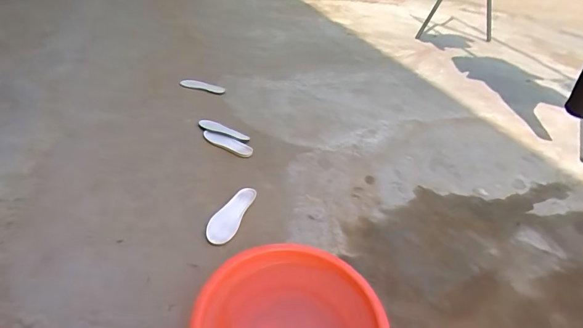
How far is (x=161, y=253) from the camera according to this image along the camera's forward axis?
35.55 inches

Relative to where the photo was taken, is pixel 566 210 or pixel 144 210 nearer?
pixel 144 210

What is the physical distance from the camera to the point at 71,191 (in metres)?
1.10

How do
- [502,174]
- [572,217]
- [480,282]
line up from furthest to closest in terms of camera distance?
[502,174] → [572,217] → [480,282]

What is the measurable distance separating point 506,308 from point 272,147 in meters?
0.90

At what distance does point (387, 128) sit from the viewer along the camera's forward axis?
1.60 m

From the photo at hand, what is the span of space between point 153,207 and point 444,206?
35.74 inches

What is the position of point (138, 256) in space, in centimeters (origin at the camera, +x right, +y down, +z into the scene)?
(-38.7, 23.4, 89.8)

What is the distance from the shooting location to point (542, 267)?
0.97 metres

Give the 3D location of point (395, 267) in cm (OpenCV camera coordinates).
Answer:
(27.1, 26.9, 92.4)

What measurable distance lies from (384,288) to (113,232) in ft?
2.40

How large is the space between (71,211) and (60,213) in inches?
1.12

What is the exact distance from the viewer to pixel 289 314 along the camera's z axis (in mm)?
733

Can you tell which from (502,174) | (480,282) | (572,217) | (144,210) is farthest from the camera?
(502,174)

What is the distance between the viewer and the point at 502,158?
144.6 cm

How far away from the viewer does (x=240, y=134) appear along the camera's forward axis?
1365mm

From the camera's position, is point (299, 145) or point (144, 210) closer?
point (144, 210)

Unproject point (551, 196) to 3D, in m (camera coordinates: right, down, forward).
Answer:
(0.921, 0.117, 1.252)

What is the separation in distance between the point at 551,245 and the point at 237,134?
1.09 meters

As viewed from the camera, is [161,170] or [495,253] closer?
[495,253]

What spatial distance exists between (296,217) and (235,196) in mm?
195

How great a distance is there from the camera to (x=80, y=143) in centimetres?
130.4

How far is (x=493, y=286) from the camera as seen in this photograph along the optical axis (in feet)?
2.98
